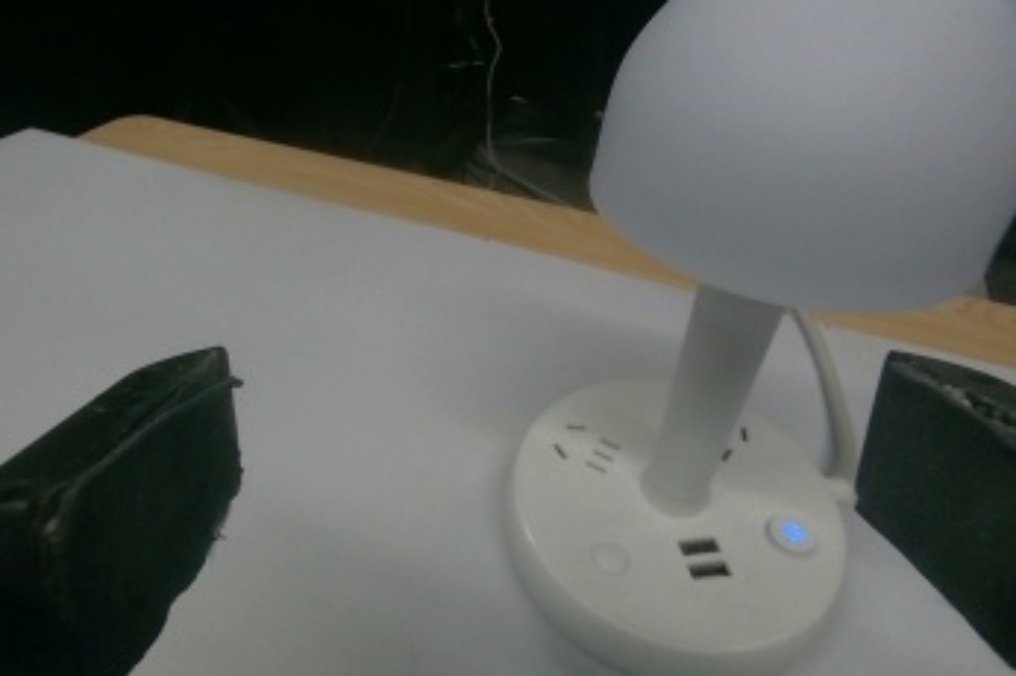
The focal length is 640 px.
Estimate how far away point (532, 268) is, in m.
0.383
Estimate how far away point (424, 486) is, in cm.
26.1
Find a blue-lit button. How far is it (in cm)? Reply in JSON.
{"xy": [791, 533], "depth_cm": 21.3}
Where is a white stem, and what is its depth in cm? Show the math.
Position in the image: (735, 321)
Endpoints: (670, 394), (738, 414)
Size in the image = sqrt((738 - 670)**2 + (414 - 394)**2) = 71 px
Actual size ~ 2.0 cm
Distance from the camera = focal length * actual size / size in the image = 640 * 2.0 / 71 = 18.0 cm
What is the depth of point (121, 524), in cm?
6.3
